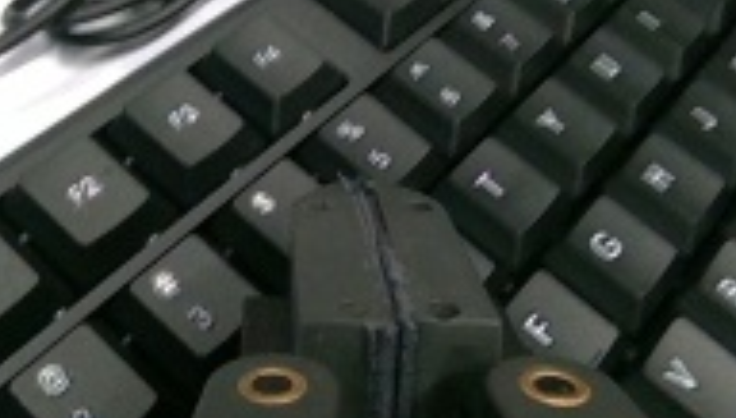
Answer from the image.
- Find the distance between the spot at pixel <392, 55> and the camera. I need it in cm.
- Looks like 14.5 cm.
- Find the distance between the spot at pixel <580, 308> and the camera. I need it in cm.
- Looks like 12.3 cm.
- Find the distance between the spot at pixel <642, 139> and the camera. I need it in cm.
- Looks like 15.4 cm.
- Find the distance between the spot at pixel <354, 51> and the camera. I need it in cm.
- Looks like 14.3 cm.
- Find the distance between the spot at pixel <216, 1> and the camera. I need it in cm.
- Looks like 16.9 cm.
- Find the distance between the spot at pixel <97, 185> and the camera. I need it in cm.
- Looks like 11.3 cm.
